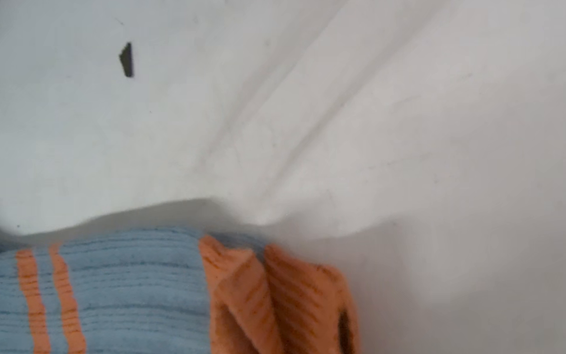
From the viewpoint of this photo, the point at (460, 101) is 0.09 m away.
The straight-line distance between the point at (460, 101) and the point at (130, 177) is 0.11 m.
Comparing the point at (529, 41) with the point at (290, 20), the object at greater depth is the point at (290, 20).
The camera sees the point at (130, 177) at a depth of 0.14 m.
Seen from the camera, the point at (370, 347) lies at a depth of 0.10 m.
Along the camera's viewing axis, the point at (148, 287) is 0.13 m out.
